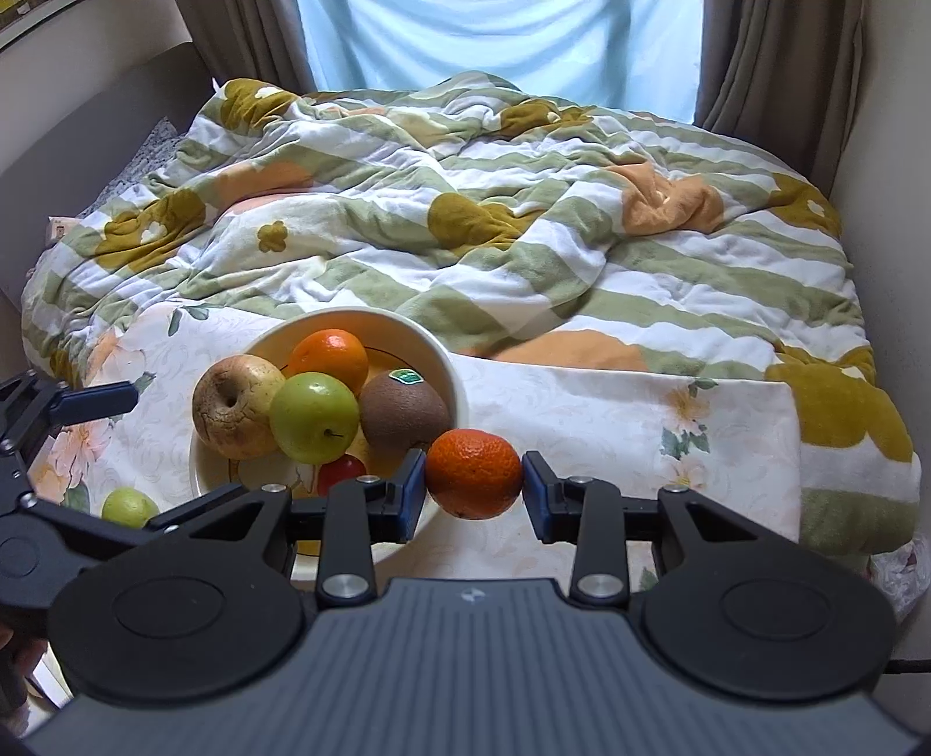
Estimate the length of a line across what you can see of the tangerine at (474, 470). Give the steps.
Real span ~ 2.8 cm
Edges: (474, 430), (474, 520)
Span in pixels = 520 - 430 = 90 px
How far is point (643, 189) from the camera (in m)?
0.66
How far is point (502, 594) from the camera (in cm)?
5.6
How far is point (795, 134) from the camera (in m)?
0.81
